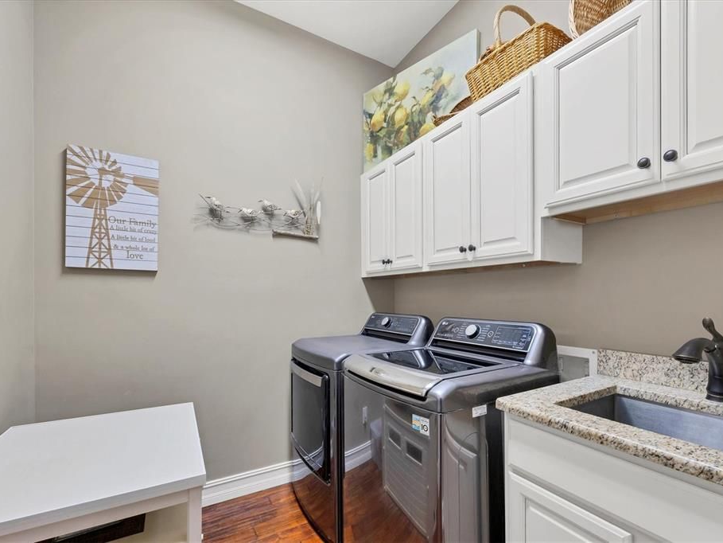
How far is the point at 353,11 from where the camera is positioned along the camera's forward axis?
7.75 feet

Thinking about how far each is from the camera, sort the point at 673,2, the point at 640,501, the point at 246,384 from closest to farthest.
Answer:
the point at 640,501 < the point at 673,2 < the point at 246,384

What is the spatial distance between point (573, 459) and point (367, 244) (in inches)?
73.6

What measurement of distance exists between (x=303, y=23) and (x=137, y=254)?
184 cm

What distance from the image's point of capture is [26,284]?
167cm

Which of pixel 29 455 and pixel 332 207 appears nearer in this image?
pixel 29 455

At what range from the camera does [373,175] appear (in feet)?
8.26

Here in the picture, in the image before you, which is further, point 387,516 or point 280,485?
point 280,485

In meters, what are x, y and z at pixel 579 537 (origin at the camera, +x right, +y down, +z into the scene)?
(0.55, 0.67, 0.88)

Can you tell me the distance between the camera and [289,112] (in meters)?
2.47

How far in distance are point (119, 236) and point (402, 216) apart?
1.53 meters

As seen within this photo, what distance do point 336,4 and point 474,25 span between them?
885mm

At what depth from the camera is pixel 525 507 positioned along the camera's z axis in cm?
103

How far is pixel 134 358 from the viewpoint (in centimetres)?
196

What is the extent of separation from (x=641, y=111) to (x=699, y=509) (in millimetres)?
1037

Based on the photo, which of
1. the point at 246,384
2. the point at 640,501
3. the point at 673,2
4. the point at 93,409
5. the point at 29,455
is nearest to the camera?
the point at 640,501

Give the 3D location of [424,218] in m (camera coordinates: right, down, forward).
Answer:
(0.36, -0.30, 2.00)

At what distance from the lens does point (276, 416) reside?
2.33m

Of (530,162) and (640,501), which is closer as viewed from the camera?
(640,501)

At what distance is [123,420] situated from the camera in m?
1.54

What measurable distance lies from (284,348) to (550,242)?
170 centimetres

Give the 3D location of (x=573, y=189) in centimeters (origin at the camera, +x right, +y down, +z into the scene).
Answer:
(75, -29, 125)

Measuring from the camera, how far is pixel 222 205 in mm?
2218
